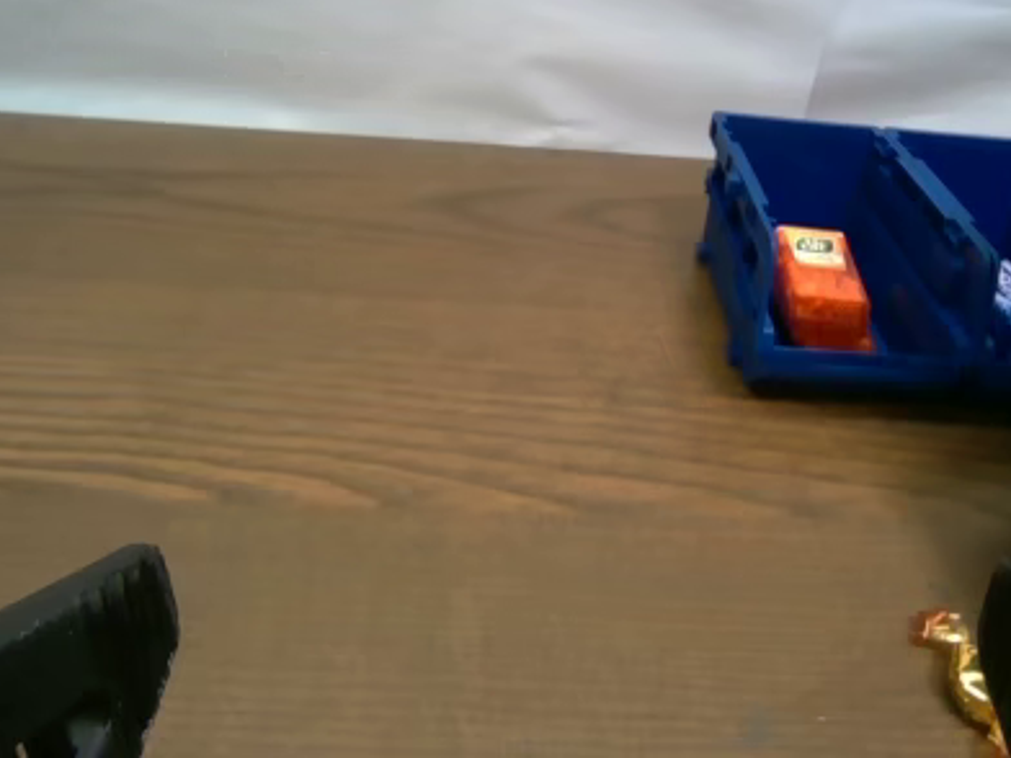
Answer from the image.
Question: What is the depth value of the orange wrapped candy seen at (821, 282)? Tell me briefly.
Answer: Close to 15.7 inches.

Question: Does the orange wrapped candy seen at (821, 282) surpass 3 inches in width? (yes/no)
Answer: No

